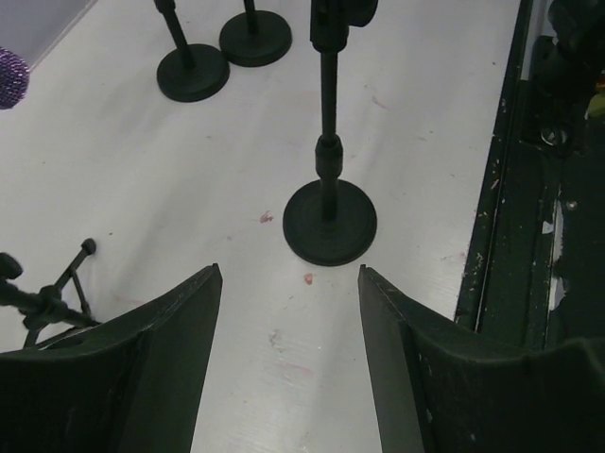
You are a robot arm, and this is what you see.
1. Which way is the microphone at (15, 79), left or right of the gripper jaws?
For alignment with the microphone at (15, 79), the direction of travel is left.
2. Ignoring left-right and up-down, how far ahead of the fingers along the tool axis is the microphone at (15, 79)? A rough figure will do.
The along-axis distance from the fingertips to the microphone at (15, 79) works out to 13 centimetres.
